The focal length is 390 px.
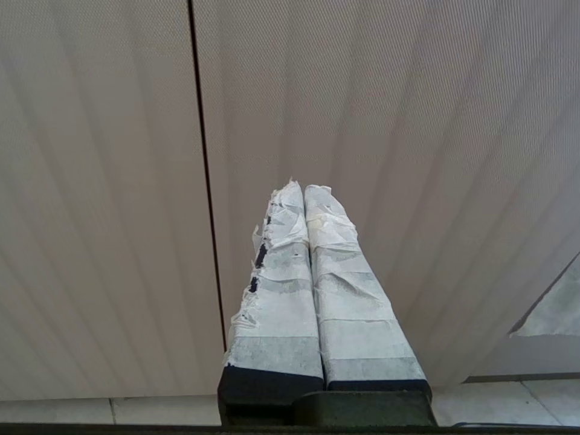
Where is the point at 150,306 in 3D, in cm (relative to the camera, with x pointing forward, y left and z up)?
(42.9, 15.6, -10.0)

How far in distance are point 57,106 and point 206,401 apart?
1.928 feet

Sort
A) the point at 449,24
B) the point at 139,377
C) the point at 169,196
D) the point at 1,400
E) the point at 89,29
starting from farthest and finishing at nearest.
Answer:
the point at 1,400 > the point at 139,377 > the point at 169,196 > the point at 449,24 > the point at 89,29

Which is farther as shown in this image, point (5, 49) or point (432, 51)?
point (432, 51)

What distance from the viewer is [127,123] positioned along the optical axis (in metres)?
0.273

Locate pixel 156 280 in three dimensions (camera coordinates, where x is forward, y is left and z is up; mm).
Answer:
(398, 138, -65)

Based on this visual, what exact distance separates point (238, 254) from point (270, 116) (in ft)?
0.502

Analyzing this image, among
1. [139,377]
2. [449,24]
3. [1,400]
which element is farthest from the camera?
[1,400]

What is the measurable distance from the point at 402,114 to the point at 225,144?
0.135 meters

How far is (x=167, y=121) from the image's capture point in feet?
0.909

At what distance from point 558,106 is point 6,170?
1.402 feet

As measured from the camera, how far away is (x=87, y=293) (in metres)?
0.401

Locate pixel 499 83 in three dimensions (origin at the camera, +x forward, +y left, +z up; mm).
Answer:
(291, -152, 98)

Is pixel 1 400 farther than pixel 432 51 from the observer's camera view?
Yes

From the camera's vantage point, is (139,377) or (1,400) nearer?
(139,377)

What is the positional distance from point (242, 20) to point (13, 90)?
0.157 metres

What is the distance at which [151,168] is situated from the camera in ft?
0.994

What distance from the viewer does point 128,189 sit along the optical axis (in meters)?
0.314

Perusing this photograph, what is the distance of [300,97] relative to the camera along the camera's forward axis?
27.8 centimetres

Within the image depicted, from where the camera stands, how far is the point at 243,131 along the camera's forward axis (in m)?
0.291

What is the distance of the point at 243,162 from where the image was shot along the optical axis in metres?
0.311

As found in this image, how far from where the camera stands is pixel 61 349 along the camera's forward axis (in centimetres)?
48.2

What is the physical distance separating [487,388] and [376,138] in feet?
2.151
